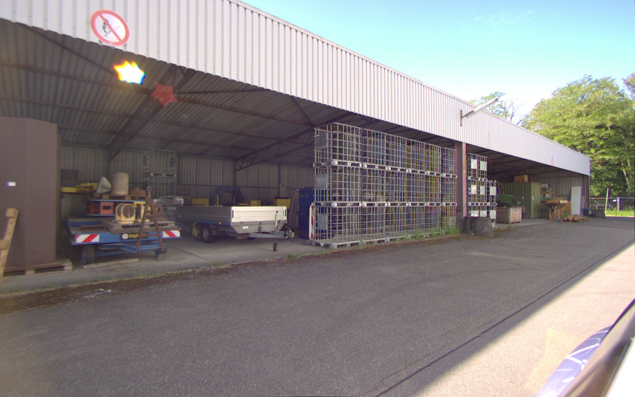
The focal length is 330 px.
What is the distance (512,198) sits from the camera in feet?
77.8

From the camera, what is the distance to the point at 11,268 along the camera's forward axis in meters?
5.58

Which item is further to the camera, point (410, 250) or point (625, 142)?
point (625, 142)

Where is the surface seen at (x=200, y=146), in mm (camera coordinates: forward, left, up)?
(19578, 6705, 2757)

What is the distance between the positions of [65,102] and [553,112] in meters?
49.8

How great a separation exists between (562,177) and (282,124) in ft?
104

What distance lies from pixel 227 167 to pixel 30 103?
37.6ft

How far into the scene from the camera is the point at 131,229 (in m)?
6.67

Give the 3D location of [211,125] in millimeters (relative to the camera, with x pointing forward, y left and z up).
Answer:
(15804, 4890, 3188)

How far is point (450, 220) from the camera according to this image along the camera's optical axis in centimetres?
1360

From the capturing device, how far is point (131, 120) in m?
13.5

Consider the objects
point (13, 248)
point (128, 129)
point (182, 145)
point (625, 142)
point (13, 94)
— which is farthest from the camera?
point (625, 142)

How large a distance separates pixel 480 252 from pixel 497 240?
3277 mm

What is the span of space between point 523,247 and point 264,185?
1775 centimetres

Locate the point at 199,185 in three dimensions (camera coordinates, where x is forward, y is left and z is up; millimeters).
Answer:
(21166, 7336, 582)

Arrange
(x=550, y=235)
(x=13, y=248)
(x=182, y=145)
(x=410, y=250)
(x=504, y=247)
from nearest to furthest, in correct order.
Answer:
(x=13, y=248) < (x=410, y=250) < (x=504, y=247) < (x=550, y=235) < (x=182, y=145)

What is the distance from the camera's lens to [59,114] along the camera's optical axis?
43.4ft

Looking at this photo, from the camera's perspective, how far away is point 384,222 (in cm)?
1244

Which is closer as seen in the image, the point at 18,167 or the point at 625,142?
the point at 18,167

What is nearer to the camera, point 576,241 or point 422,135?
point 576,241

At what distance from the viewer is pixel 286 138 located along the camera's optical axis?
18.2 m

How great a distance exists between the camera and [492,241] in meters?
11.3

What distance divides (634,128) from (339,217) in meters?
64.0
